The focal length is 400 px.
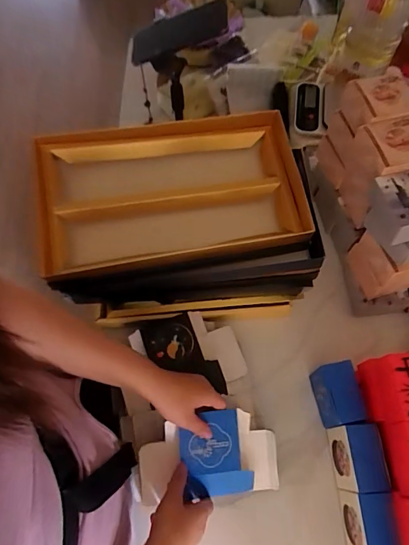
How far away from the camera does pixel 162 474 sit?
551 millimetres

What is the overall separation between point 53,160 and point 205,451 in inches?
19.34

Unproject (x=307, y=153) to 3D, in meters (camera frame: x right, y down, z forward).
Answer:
(0.205, -0.238, 0.797)

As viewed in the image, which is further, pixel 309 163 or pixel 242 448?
pixel 309 163

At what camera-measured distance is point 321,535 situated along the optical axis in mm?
575

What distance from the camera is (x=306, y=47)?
2.956 ft

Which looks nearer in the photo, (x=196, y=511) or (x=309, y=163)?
(x=196, y=511)

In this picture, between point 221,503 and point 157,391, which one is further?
point 221,503

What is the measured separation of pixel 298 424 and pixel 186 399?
23.0 centimetres

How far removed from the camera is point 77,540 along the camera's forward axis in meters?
0.370

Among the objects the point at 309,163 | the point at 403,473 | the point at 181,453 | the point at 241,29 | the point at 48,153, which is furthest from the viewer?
the point at 241,29

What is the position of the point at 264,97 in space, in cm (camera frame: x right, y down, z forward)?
(13.5, -39.0, 89.1)

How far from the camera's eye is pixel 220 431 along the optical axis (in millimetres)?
560

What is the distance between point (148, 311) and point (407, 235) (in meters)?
0.415

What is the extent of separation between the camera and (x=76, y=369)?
48.2 cm

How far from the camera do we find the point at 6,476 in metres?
0.261

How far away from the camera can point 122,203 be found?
1.988 ft

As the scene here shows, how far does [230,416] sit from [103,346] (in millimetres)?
214

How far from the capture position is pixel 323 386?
0.604 meters

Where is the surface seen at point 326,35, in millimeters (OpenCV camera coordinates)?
(271, -530, 894)

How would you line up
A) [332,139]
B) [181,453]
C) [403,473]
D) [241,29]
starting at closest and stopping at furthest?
[403,473] < [181,453] < [332,139] < [241,29]

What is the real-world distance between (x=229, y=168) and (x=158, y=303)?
259 millimetres

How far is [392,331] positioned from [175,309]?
0.383 m
